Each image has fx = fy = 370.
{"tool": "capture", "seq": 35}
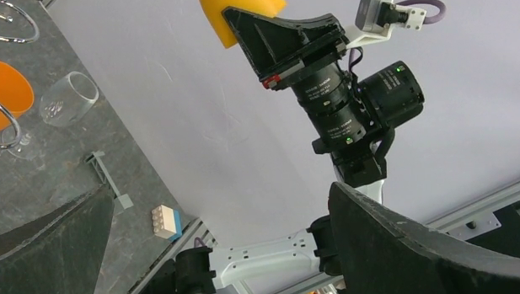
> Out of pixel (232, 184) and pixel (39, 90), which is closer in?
Pixel (39, 90) is in front.
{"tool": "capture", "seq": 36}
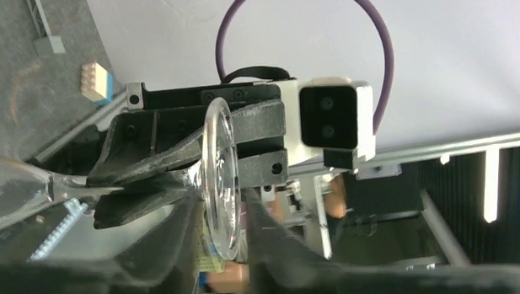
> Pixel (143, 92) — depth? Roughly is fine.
Somewhere near 219 millimetres.
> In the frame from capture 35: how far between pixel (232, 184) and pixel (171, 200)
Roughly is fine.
Somewhere around 163 millimetres.
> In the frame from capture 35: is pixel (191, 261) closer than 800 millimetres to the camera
yes
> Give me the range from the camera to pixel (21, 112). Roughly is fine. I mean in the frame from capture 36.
Roughly 517 millimetres.
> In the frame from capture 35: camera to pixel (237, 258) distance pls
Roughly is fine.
Somewhere near 648 millimetres.
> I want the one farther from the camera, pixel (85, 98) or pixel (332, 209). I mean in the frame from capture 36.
Probably pixel (332, 209).
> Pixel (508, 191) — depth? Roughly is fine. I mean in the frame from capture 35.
Maybe 812 millimetres.
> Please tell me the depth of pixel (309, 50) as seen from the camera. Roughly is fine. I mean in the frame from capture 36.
I'd say 812 millimetres.
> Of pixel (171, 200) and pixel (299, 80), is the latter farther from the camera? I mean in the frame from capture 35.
no
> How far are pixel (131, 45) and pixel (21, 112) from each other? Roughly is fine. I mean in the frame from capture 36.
The distance is about 362 millimetres.
